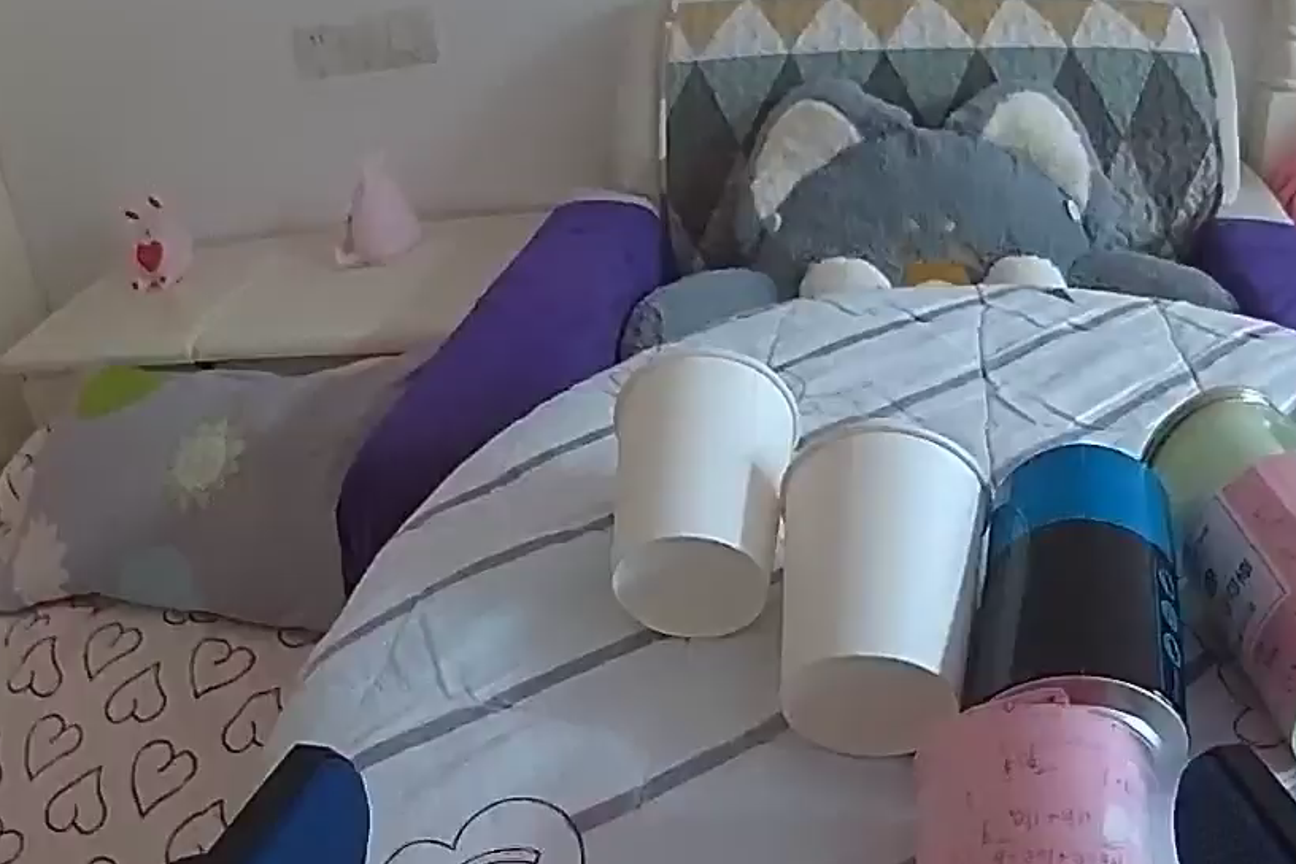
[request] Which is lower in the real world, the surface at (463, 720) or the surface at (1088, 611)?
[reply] The surface at (463, 720).
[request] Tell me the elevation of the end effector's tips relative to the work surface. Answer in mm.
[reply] About 135 mm.
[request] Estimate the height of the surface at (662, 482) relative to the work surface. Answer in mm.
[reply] About 51 mm.
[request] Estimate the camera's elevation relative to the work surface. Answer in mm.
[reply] About 238 mm.
